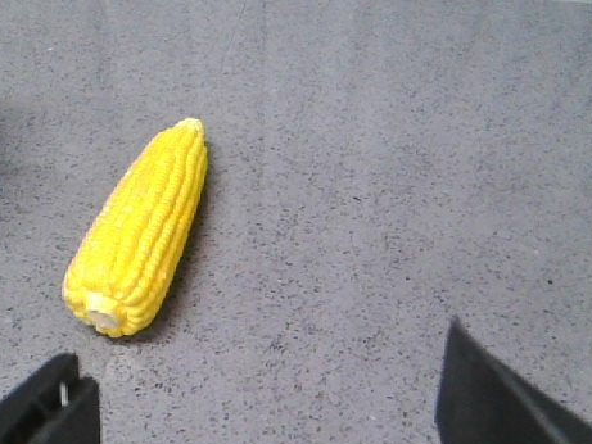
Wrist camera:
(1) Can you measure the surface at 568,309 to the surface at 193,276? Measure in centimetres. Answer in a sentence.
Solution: The distance from the surface at 568,309 to the surface at 193,276 is 21.5 cm.
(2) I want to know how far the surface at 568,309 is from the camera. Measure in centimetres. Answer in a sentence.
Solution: The depth of the surface at 568,309 is 37.2 cm.
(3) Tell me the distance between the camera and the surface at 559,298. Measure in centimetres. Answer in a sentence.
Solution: Relative to the camera, the surface at 559,298 sits at a depth of 37.7 cm.
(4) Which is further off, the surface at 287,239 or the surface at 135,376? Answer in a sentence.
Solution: Given the surface at 287,239 and the surface at 135,376, the farther one from the lens is the surface at 287,239.
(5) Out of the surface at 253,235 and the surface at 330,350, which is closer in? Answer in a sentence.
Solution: Between the surface at 330,350 and the surface at 253,235, the nearer to the camera turns out to be the surface at 330,350.
